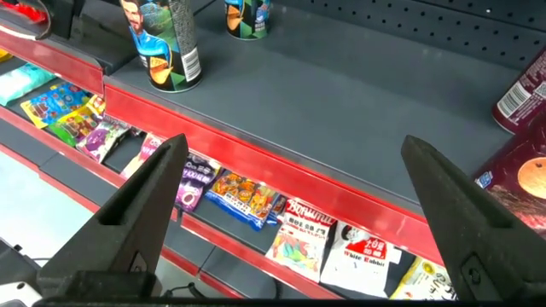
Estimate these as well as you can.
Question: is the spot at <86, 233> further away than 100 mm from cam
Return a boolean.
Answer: False

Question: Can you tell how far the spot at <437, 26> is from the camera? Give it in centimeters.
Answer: 40.5 cm.

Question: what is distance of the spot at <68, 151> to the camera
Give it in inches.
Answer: 31.1 in.

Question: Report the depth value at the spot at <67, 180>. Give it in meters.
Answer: 1.138 m.

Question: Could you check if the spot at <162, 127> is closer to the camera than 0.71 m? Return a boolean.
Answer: True

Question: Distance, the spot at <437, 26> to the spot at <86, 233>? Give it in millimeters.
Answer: 489 mm.

